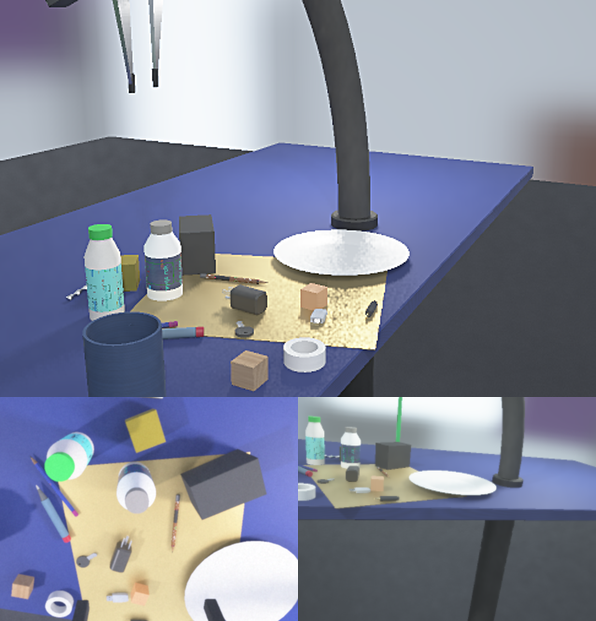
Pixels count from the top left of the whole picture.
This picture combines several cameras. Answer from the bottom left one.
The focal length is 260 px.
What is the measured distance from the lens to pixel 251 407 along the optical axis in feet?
1.30

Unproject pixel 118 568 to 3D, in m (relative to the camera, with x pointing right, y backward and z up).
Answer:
(-0.052, -0.445, -0.103)

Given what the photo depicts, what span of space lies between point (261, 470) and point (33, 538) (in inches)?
15.63

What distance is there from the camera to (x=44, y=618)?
1.55m

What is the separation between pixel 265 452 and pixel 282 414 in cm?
5.6

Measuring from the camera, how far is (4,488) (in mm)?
409

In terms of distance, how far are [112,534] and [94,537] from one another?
34 millimetres

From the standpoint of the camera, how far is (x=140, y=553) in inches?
18.59

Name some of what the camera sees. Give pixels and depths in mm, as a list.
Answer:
- box (224, 483): 360 mm
- block (145, 430): 354 mm
- pencil (175, 521): 446 mm
- bottle (135, 488): 323 mm
- charger (120, 556): 436 mm

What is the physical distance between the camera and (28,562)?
463 mm

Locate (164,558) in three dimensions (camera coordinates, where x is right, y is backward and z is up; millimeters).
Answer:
(28, -480, -91)

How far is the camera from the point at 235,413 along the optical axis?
39.7cm

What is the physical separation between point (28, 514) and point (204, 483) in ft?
0.95

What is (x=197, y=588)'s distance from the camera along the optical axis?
0.50 metres

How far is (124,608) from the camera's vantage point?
518 millimetres
